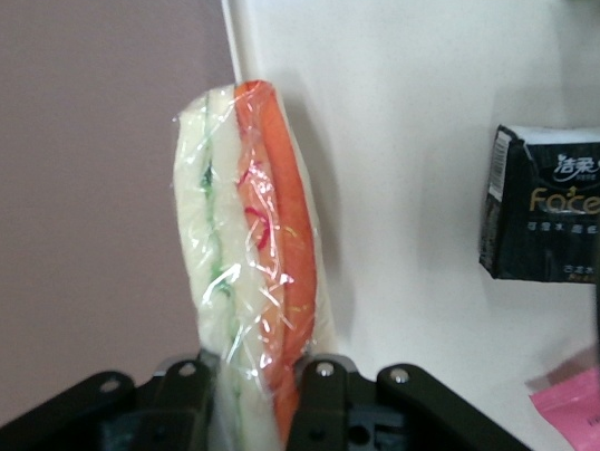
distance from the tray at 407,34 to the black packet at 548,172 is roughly 3.6 in
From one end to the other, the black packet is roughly 2.9 in.
